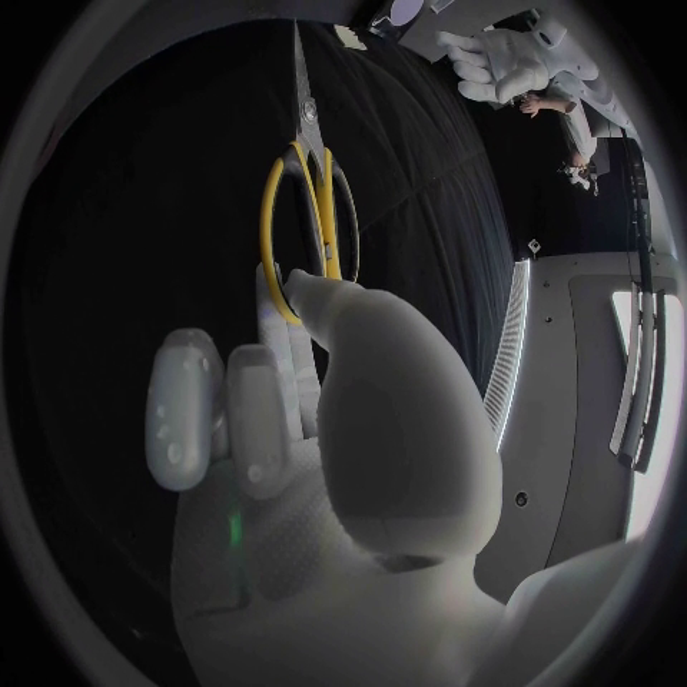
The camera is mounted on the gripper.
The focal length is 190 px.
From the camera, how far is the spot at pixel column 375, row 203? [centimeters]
The spot at pixel column 375, row 203 has a depth from the camera of 57.7 cm.
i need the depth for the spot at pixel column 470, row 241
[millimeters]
Looking through the camera, the spot at pixel column 470, row 241 is about 972 mm away.
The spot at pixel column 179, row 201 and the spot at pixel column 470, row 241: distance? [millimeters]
distance from the spot at pixel column 179, row 201 to the spot at pixel column 470, row 241 is roughly 1379 mm
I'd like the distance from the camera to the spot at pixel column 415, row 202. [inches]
The spot at pixel column 415, row 202 has a depth from the camera of 26.9 in.
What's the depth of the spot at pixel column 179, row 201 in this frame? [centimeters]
Relative to the camera, the spot at pixel column 179, row 201 sits at a depth of 29.6 cm.
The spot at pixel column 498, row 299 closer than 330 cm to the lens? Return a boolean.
True
